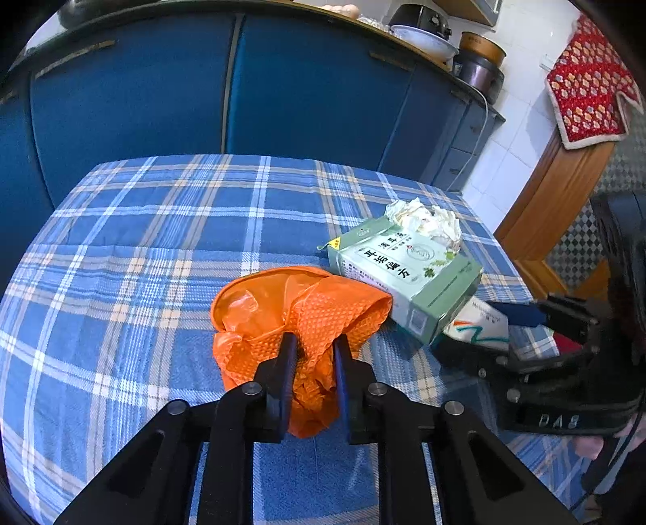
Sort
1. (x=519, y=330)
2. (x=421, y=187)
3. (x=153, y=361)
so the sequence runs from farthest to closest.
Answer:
(x=421, y=187)
(x=519, y=330)
(x=153, y=361)

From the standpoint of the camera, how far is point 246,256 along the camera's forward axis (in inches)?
6.67

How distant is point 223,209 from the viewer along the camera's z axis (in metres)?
0.198

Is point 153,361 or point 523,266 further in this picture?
point 523,266

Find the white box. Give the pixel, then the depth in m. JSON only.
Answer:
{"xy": [481, 323], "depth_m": 0.146}

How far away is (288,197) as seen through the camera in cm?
22.8

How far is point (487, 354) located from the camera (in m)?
0.111

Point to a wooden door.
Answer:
(565, 210)

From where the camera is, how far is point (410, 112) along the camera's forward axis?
22.65 inches

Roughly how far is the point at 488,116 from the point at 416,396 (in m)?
1.241

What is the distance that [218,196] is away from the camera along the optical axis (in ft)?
0.686

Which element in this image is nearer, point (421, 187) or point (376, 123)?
point (421, 187)

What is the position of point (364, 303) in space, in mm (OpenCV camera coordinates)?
(23, 14, 118)

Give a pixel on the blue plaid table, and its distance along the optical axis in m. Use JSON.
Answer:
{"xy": [162, 222], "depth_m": 0.174}

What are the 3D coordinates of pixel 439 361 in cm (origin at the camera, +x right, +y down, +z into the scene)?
(8.0, 5.7, 14.4)

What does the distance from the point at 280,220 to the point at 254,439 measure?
0.169 metres

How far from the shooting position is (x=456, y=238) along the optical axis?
170mm

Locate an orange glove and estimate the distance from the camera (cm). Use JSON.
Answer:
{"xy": [283, 307], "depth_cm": 12.7}

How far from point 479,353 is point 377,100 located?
61.9 centimetres

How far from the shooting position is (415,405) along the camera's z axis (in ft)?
0.234

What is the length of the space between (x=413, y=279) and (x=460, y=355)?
0.198 ft
